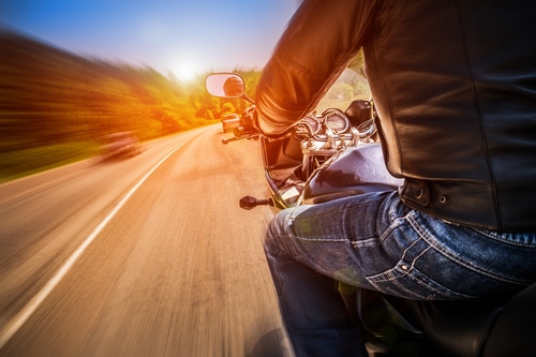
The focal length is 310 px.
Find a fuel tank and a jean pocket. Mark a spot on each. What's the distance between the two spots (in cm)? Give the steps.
Fuel tank: pixel (351, 175), depth ≈ 90.3 cm
Jean pocket: pixel (412, 284), depth ≈ 58.8 cm
Offset in the image plane ≈ 21.4 cm
Depth offset = 90.3 - 58.8 = 31.5 cm
Straight-line distance = √(offset in the image plane² + depth offset²) = √(21.4² + 31.5²) = 38.1 cm
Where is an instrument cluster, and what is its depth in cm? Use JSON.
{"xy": [323, 124], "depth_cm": 127.1}
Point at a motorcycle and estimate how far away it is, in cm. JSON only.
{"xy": [360, 169], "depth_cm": 90.2}
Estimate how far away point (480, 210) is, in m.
0.505
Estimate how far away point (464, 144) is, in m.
0.503
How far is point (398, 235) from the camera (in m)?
0.575
